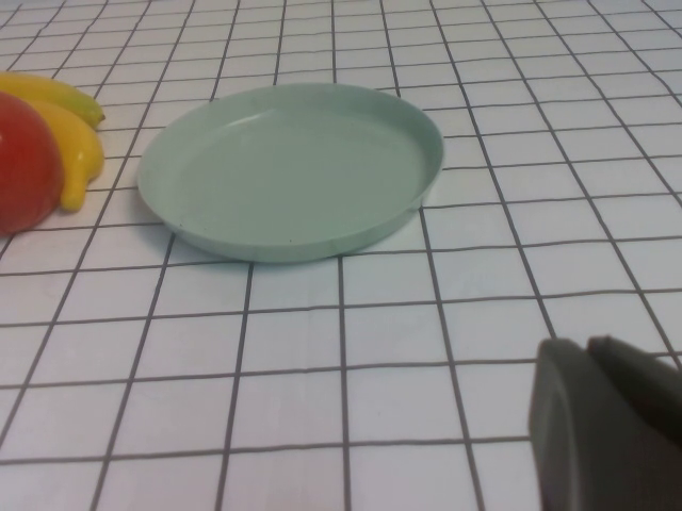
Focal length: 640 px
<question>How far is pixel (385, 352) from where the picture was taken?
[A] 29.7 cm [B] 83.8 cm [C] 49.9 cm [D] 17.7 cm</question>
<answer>A</answer>
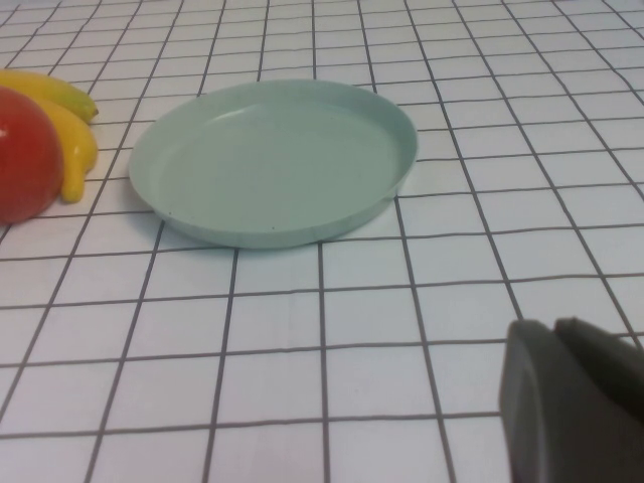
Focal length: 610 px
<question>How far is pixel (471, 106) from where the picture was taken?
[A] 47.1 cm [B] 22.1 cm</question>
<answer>A</answer>
